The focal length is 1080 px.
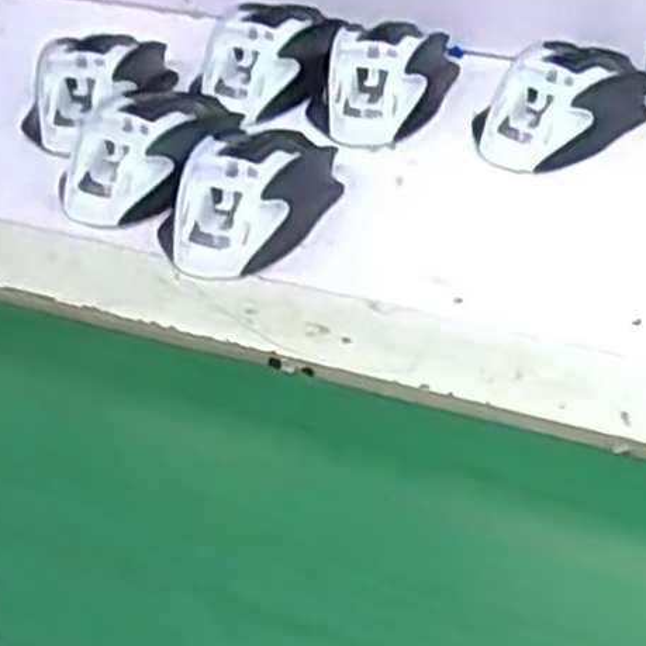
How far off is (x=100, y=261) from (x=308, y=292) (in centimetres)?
11.3

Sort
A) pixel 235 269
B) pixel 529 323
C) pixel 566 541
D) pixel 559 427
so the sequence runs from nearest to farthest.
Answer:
1. pixel 566 541
2. pixel 559 427
3. pixel 529 323
4. pixel 235 269

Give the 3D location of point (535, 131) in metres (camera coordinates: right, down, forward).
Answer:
(0.117, -0.104, 0.598)

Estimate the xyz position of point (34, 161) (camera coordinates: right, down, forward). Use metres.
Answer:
(-0.164, -0.091, 0.650)

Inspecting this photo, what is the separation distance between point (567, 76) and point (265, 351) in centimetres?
24.1

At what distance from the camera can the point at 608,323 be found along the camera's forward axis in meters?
0.496

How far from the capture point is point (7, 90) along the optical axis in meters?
0.726

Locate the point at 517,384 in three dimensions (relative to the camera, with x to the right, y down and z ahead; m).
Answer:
(0.086, 0.027, 0.469)

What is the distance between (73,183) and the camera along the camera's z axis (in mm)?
604

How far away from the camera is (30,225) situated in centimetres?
60.2

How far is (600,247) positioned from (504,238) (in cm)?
4.8

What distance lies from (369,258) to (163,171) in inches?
5.15

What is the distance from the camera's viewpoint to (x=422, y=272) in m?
0.533

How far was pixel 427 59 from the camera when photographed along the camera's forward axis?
657 mm

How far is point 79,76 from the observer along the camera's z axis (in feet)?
2.163

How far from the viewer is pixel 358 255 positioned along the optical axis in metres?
0.548

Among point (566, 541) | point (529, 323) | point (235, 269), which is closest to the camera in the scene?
point (566, 541)

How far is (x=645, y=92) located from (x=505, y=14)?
0.096 meters

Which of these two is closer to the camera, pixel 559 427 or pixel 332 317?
pixel 559 427

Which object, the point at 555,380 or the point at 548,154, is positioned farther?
the point at 548,154

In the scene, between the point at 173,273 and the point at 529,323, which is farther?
the point at 173,273

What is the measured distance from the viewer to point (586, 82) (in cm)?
60.2

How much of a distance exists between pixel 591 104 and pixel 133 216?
0.832 feet
